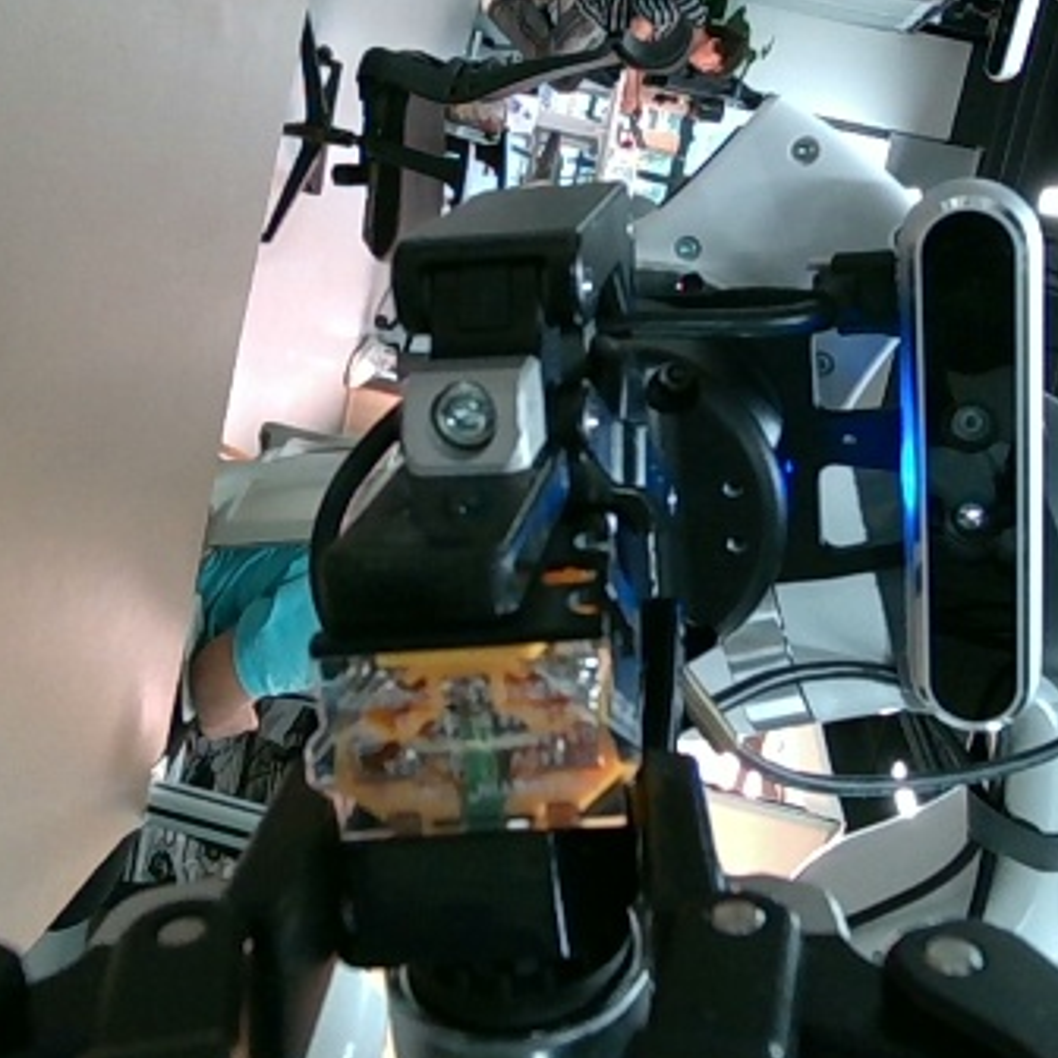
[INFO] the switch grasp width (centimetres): 2.0
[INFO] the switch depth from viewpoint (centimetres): 13.8
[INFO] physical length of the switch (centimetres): 3.5
